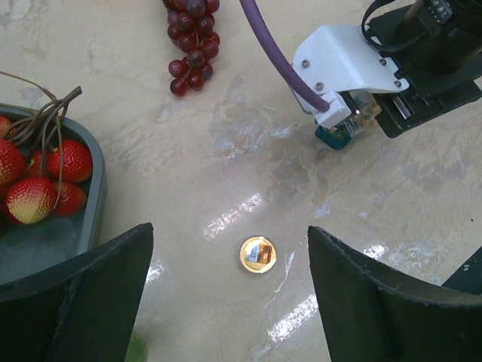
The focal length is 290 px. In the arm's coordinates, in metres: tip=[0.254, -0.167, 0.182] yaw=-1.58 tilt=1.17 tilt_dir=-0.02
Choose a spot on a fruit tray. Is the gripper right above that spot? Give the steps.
Fruit tray: at (31, 248)
Where the gripper would land: (231, 259)
Error right in the picture ≈ -0.205 m
Error up in the picture ≈ 0.008 m
Picture right, in the arm's axes = (cos(yaw), sin(yaw)) = (cos(-1.58), sin(-1.58)) = (-0.009, -1.000)
Picture up, in the arm's axes = (-sin(yaw), cos(yaw)) = (1.000, -0.009)
Move = error right × picture right + error up × picture up = -0.205 × (-0.009, -1.000) + 0.008 × (1.000, -0.009) = (0.010, 0.205) m
Target = tip + move = (0.254, -0.167) + (0.010, 0.205) = (0.264, 0.038) m
Distance to move = √(0.010² + 0.205²) = 0.205 m
Lined up (within 0.02 m)? 0.205 ≥ 0.02, so no
